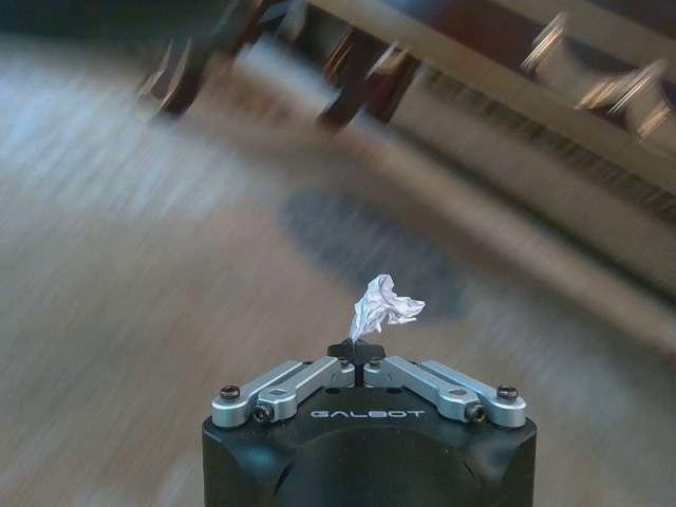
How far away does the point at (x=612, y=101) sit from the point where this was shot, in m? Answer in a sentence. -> Looking through the camera, the point at (x=612, y=101) is about 0.50 meters away.
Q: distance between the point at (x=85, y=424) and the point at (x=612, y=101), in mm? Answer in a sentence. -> The segment joining the point at (x=85, y=424) and the point at (x=612, y=101) has a length of 653 millimeters.
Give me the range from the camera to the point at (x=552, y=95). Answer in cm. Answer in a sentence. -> From the lens, the point at (x=552, y=95) is about 52 centimeters away.
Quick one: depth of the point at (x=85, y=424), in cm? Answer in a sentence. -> The point at (x=85, y=424) is at a depth of 33 centimeters.
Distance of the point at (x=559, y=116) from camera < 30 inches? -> Yep
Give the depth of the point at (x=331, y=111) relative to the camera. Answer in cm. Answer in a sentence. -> The depth of the point at (x=331, y=111) is 138 centimeters.
